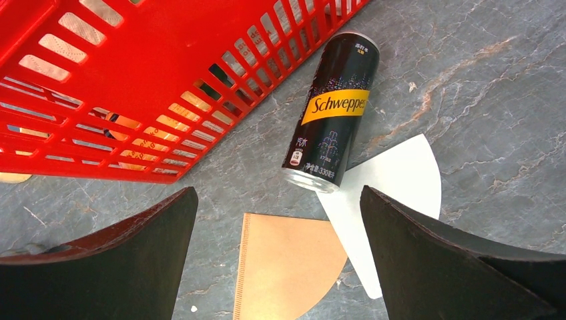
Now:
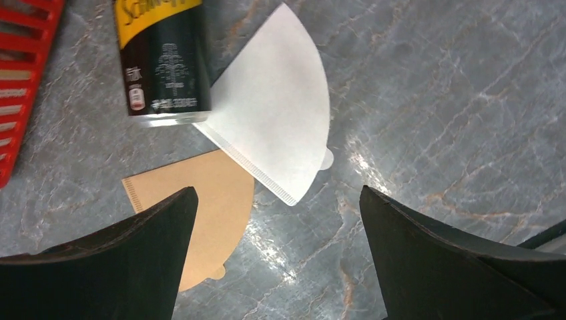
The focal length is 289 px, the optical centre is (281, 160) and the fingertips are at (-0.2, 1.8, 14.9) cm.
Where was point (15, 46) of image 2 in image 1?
[236, 104]
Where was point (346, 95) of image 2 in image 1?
[456, 220]
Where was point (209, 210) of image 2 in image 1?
[298, 267]
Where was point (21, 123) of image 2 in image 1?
[207, 148]
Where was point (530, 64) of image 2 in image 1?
out of view
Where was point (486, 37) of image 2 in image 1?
out of view
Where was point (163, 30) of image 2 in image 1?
[333, 122]
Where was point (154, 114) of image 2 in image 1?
[302, 171]
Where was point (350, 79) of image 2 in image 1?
[463, 208]
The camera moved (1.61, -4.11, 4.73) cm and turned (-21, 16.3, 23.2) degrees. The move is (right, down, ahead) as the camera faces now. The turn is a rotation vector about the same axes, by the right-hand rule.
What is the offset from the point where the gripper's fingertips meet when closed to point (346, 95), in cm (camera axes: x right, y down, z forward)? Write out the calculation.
In image 1: (456, 220)
Lens distortion: small
With the camera's turn undone = (456, 220) rotated by (21, -16.3, -23.2) degrees = (350, 62)
Disparity in y = 62 - 95 = -33 px
Pixels from centre = 62 - 160 = -98 px
Depth = (focal length * move down - pixels from centre * move ahead) / disparity = (289 * (-4.11) - (-98) * 4.73) / (-33) = (-1187.79 - (-463.54)) / (-33) = -724.25 / (-33) = 21.9 cm
Right of the camera = (x - centre x) * depth / focal length = (346 - 281) * 21.9 / 289 = 4.9 cm
Down from the camera = (y - centre y) * depth / focal length = (95 - 160) * 21.9 / 289 = -4.9 cm
Offset = (right, down, depth) - fingertips = (4.9, -4.9, 21.9) - (-0.2, 1.8, 14.9) = (5.1, -6.7, 7.0) cm
Is that point where the fingertips would close? no
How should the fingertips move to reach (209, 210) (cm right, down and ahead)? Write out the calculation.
In image 1: (298, 267)
Lens distortion: small
With the camera's turn undone = (298, 267) rotated by (21, -16.3, -23.2) degrees = (236, 161)
Disparity in y = 161 - 210 = -49 px
Pixels from centre = 161 - 160 = 1 px
Depth = (focal length * move down - pixels from centre * move ahead) / disparity = (289 * (-4.11) - 1 * 4.73) / (-49) = (-1187.79 - 4.73) / (-49) = -1192.52 / (-49) = 24.3 cm
Right of the camera = (x - centre x) * depth / focal length = (209 - 281) * 24.3 / 289 = -6.1 cm
Down from the camera = (y - centre y) * depth / focal length = (210 - 160) * 24.3 / 289 = 4.2 cm
Offset = (right, down, depth) - fingertips = (-6.1, 4.2, 24.3) - (-0.2, 1.8, 14.9) = (-5.9, 2.4, 9.4) cm
Is that point where the fingertips would close? no
